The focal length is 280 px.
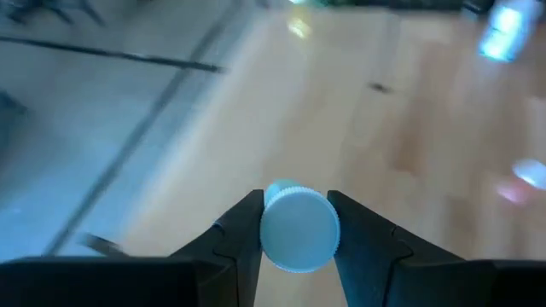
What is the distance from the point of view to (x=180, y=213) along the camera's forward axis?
0.30m

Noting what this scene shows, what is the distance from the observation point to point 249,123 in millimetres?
354

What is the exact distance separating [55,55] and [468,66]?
3.45 m

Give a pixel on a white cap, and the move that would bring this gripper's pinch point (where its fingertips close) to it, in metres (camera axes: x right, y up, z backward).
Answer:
(298, 229), offset (-0.003, -0.004, 0.023)

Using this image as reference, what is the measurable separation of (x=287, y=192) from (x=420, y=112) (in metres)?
0.43

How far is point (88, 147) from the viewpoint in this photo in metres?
1.91

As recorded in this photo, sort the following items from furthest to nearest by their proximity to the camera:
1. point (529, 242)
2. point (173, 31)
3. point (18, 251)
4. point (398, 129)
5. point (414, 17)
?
point (173, 31) > point (18, 251) > point (414, 17) > point (398, 129) > point (529, 242)

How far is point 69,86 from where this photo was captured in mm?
2350

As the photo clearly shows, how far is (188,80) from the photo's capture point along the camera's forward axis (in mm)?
1998

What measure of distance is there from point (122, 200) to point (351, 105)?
158.2cm

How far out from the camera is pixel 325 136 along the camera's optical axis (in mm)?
386

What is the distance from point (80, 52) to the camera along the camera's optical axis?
260.5cm

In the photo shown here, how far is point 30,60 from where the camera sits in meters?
2.75

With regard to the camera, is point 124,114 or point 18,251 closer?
point 18,251

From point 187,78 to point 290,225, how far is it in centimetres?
211.3

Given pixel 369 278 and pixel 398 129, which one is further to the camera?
pixel 398 129

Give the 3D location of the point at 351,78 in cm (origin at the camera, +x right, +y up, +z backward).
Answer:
(12.8, 12.9, -46.1)

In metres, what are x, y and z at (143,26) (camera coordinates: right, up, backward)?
(-1.224, 1.205, -2.555)
